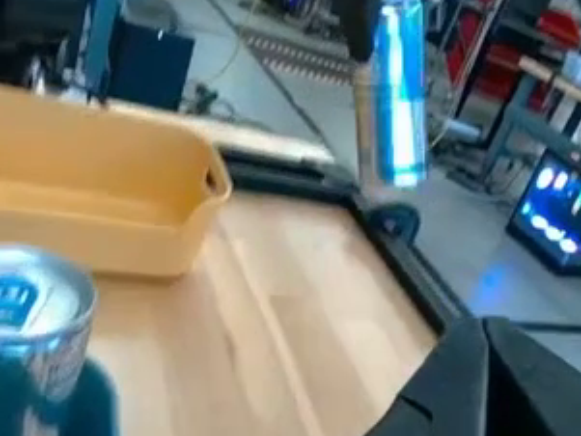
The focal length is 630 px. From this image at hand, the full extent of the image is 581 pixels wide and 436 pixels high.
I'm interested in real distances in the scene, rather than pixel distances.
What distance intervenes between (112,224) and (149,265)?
45 millimetres

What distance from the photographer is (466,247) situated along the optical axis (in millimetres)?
3050

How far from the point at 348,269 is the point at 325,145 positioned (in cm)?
312.3

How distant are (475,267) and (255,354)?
2570mm

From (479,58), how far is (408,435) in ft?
15.36

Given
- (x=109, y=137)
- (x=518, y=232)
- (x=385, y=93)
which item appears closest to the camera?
(x=385, y=93)

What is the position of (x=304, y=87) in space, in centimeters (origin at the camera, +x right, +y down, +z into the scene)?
(11.9, -94.0, 464.7)

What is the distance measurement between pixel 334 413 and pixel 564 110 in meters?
3.98

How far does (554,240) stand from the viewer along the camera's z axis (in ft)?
10.46

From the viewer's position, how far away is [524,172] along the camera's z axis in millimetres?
4108

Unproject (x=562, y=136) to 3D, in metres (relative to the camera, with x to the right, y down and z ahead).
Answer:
(1.604, -0.494, 3.497)

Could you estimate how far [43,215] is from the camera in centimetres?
45.1

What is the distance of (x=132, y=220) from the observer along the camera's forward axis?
57.2 cm

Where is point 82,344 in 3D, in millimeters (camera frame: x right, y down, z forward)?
(-71, 45, 236)

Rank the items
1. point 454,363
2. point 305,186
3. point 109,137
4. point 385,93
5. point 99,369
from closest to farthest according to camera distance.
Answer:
point 454,363 < point 99,369 < point 385,93 < point 109,137 < point 305,186

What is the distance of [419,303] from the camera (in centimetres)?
58.7

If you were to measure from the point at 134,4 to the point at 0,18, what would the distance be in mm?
2088

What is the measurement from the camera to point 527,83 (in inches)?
154.50

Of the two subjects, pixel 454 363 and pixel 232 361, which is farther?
pixel 232 361

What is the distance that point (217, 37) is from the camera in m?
4.88

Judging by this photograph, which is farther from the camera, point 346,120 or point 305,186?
point 346,120

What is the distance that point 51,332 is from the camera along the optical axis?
0.22 m
